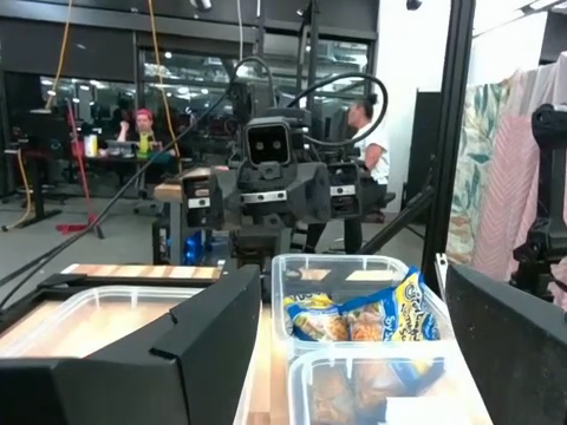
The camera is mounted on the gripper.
Q: between the spot at pixel <565, 237> and the spot at pixel <222, 352> which is further from camera
A: The spot at pixel <565, 237> lies farther out.
Q: Where along the depth axis is the spot at pixel <91, 346>, counting from the camera?
A: Roughly 57.9cm from the viewpoint.
Q: Relative to the spot at pixel <315, 391>, how far back does the spot at pixel <199, 202> sit?
A: Just about 9.4cm.
Q: How much distance separates the camera from the spot at pixel <63, 126>?
A: 419.0cm, roughly.
Q: Estimate depth: the spot at pixel <93, 115>.
A: Somewhere near 429.2cm.
Q: What's the as-the-crow-flies distance from the spot at pixel <222, 352> to the spot at pixel <63, 126>?
A: Estimated: 478.9cm.
